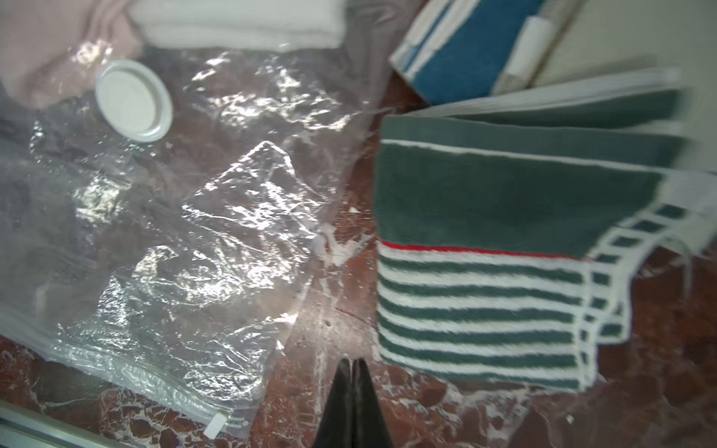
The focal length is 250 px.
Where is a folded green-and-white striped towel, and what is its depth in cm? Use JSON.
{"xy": [484, 271], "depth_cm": 18.6}
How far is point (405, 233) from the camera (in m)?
0.185
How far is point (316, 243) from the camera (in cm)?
22.9
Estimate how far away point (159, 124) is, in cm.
20.5
